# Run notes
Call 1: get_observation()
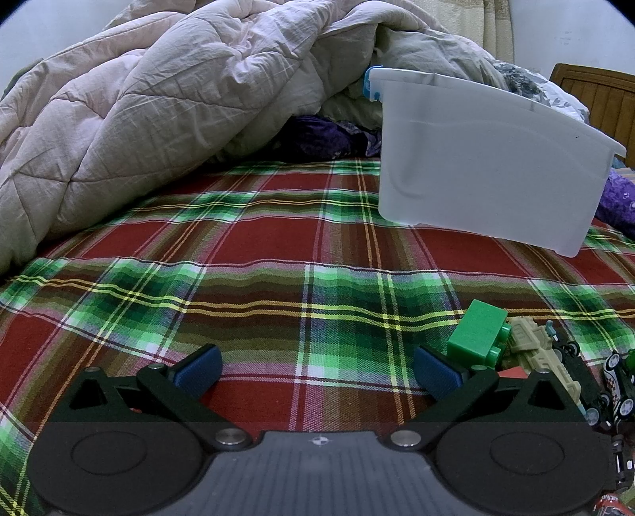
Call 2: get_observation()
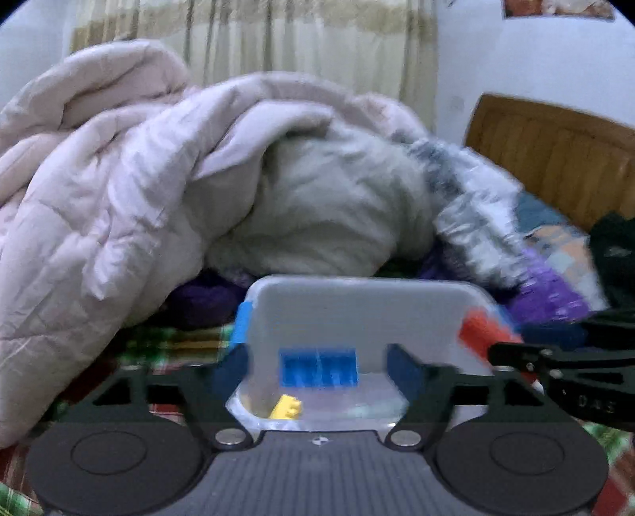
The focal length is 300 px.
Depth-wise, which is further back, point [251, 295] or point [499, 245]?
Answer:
point [499, 245]
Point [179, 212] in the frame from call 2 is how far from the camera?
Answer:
about 14.3 in
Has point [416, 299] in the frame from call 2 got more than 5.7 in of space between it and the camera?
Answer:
yes
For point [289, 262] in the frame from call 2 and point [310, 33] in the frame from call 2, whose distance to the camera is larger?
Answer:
point [310, 33] in the frame from call 2
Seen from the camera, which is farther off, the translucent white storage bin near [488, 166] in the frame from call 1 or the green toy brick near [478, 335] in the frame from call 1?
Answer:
the translucent white storage bin
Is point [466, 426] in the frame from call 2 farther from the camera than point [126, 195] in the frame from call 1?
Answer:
no
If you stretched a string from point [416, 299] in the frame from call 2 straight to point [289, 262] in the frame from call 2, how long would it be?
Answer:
about 8.4 in
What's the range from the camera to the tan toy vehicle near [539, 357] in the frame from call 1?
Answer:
about 4.2 in
